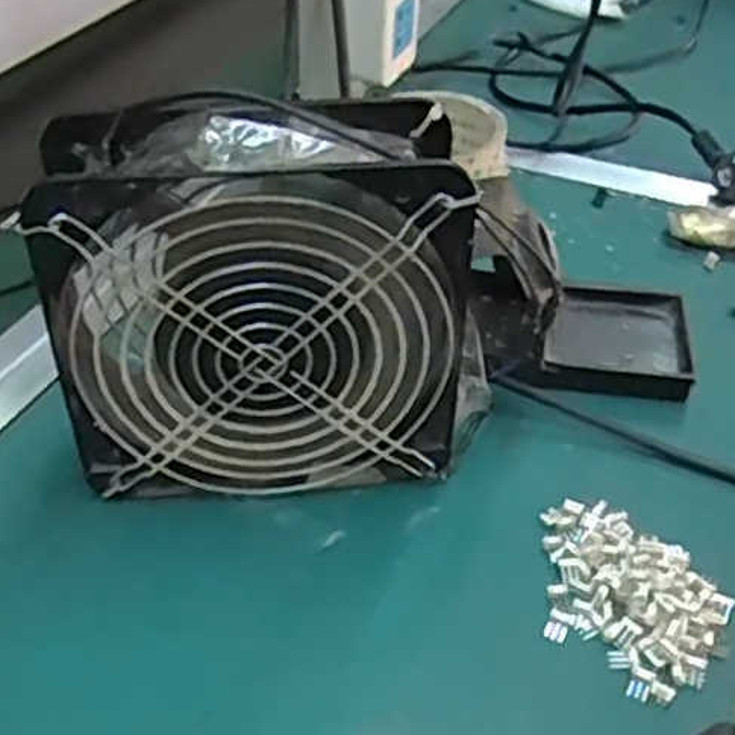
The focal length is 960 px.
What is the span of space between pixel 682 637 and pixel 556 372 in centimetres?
14.0

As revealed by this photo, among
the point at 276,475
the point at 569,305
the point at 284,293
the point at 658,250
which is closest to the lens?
the point at 284,293

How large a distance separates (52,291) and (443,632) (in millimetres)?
184

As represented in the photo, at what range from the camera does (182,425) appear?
0.37 m

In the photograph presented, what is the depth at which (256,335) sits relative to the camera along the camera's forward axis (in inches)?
13.46

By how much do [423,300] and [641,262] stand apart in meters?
0.23

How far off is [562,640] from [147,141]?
0.765 feet

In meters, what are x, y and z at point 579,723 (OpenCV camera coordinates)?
(0.071, 0.120, 0.323)

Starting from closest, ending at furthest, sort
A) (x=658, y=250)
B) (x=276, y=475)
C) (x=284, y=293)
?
(x=284, y=293) < (x=276, y=475) < (x=658, y=250)

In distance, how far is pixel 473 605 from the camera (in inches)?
14.12

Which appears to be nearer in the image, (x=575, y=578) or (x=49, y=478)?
(x=575, y=578)

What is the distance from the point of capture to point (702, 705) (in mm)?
330

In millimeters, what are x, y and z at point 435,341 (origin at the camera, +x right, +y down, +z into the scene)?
(25, -9, 354)

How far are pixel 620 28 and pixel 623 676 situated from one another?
64.3cm

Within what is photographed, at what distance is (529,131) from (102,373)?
1.363 feet

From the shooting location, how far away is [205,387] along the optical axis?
0.36 m

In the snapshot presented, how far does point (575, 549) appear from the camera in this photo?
37.4 cm

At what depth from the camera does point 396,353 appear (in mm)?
353

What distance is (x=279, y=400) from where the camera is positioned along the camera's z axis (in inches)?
14.25

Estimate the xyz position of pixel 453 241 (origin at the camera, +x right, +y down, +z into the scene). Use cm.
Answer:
(3.0, -4.3, 32.9)

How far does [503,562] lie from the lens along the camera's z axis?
376 mm

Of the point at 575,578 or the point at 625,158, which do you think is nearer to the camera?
the point at 575,578
